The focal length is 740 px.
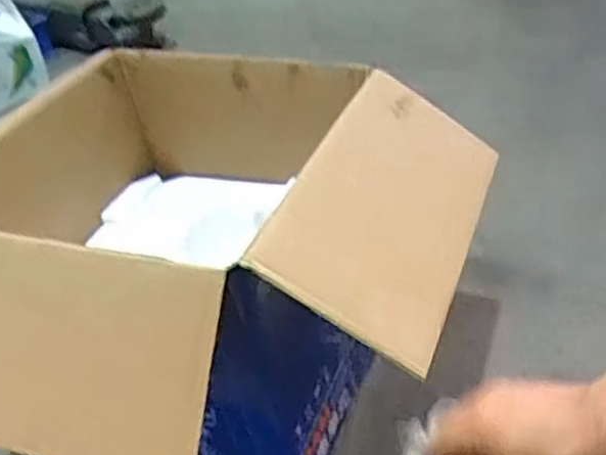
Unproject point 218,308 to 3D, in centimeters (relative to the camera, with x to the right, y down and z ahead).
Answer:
(-6.4, 6.2, 58.6)

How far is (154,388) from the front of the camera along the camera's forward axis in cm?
61.2

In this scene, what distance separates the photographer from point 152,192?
0.985 m

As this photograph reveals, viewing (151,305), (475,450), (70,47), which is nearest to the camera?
(475,450)

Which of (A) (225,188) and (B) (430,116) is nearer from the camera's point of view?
(B) (430,116)

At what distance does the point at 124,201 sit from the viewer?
38.45 inches

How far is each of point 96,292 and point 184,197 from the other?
0.382 meters

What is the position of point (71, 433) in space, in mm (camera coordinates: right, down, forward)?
(-186, 167, 632)

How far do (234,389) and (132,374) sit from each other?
4.97 inches

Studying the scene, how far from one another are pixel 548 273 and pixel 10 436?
0.635m

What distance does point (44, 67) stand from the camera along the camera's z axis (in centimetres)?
170.7

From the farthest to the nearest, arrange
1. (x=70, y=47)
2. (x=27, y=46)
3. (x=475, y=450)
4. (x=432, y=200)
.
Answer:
1. (x=70, y=47)
2. (x=27, y=46)
3. (x=432, y=200)
4. (x=475, y=450)

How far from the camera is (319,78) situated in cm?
86.6

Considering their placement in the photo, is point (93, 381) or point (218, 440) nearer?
point (93, 381)

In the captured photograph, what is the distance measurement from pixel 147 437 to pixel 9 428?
0.126m

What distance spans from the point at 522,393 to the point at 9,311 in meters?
0.427

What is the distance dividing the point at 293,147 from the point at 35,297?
439mm

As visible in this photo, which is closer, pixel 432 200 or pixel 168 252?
pixel 432 200

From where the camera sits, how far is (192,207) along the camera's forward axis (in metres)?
0.990

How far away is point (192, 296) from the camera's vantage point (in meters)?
0.594

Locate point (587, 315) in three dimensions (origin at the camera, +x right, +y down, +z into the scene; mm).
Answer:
(384, 119, 962)

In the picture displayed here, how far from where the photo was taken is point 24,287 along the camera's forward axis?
2.124ft

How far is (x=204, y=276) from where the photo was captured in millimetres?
588
